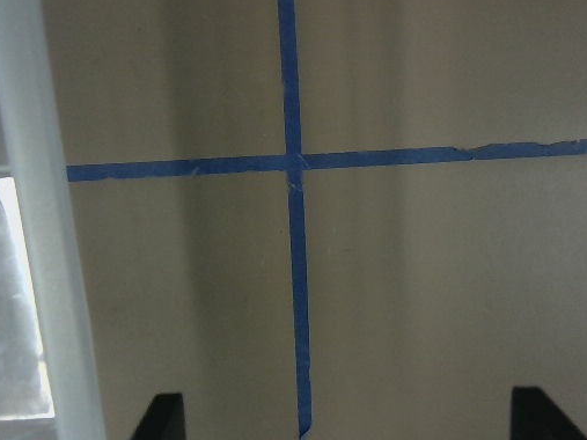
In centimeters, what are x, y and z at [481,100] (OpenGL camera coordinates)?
(11.8, 7.5, -33.5)

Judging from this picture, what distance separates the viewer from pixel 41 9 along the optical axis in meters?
0.31

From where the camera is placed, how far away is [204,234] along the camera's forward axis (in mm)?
350

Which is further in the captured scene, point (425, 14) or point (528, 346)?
point (528, 346)

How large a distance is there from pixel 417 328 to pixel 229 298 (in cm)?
13.1

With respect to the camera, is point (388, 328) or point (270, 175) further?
point (388, 328)

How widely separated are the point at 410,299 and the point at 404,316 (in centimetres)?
1.3

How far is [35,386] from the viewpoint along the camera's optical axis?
373 mm

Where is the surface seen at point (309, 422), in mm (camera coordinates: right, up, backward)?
(12, -145, -391)

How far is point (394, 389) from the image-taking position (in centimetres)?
38.7

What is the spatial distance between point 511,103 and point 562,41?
0.157ft

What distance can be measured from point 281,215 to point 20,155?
164 mm

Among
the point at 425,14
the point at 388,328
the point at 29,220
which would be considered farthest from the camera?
the point at 388,328

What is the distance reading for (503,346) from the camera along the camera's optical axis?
0.38 meters

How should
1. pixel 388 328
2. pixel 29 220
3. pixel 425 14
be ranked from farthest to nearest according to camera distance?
pixel 388 328, pixel 29 220, pixel 425 14

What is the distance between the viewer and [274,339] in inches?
14.66

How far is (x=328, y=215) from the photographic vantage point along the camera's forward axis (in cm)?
35.1

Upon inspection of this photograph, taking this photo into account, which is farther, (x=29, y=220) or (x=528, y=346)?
(x=528, y=346)

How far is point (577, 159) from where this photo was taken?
1.142 feet

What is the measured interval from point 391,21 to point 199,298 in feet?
0.70

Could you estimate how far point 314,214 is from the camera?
350 mm

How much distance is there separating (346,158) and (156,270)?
5.65 inches

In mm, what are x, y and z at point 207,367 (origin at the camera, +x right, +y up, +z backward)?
(-59, -102, -376)
